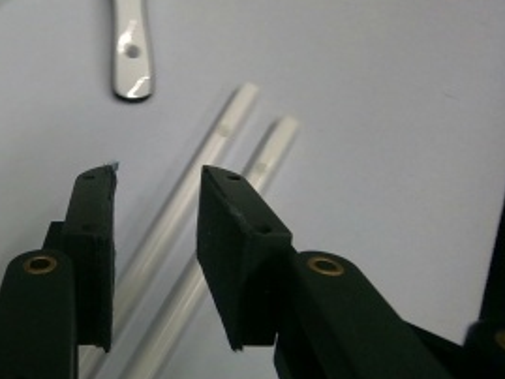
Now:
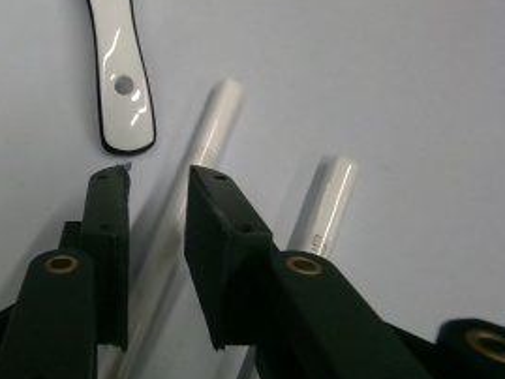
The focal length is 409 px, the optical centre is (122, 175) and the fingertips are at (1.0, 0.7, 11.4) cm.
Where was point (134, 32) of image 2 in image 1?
[144, 19]
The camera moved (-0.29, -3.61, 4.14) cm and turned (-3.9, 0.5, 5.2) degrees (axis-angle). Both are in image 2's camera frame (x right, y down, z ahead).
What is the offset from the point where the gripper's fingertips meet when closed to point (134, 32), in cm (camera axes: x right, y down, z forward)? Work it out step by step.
Match in image 1: (144, 19)
Lens distortion: small
Without the rotation = (144, 19) rotated by (3.9, -0.5, -5.2) degrees = (125, -15)
Shift in y = -15 - 32 = -47 px
Pixels from centre = -15 - 175 = -190 px
Depth = (focal length * move down - pixels from centre * move ahead) / shift = (409 * (-3.61) - (-190) * 4.14) / (-47) = (-1476.49 - (-786.6)) / (-47) = -689.89 / (-47) = 14.7 cm
Right of the camera = (x - centre x) * depth / focal length = (134 - 122) * 14.7 / 409 = 0.4 cm
Down from the camera = (y - centre y) * depth / focal length = (32 - 175) * 14.7 / 409 = -5.1 cm
Offset = (right, down, depth) - fingertips = (0.4, -5.1, 14.7) - (1.0, 0.7, 11.4) = (-0.6, -5.8, 3.3) cm
Between the fingers? no
